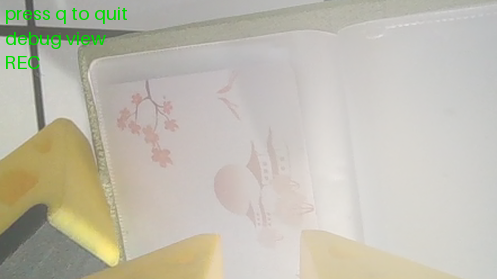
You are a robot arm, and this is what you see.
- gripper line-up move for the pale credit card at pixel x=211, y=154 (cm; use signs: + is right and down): [-1.2, -1.0]
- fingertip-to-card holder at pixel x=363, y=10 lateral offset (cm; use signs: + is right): 2.2
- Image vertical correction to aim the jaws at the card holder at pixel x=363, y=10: up
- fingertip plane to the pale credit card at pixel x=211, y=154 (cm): 2.3
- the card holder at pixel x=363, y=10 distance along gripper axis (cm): 2.5
